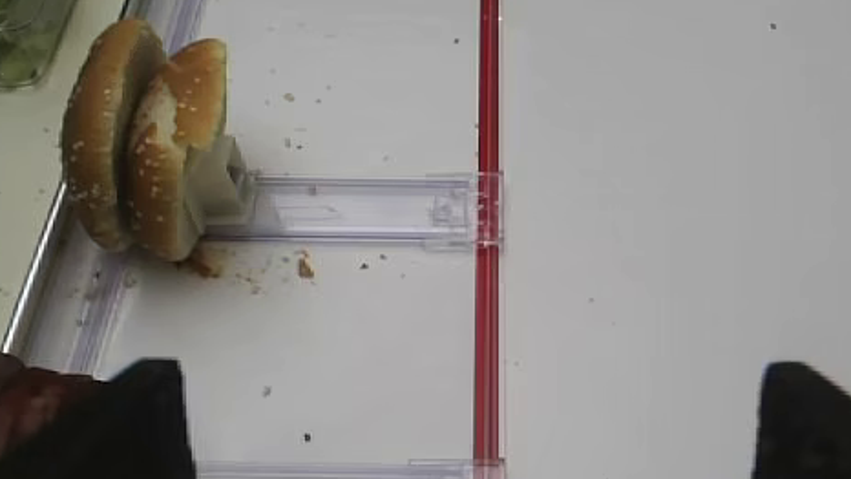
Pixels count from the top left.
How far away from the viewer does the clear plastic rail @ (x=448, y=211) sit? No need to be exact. 16 in
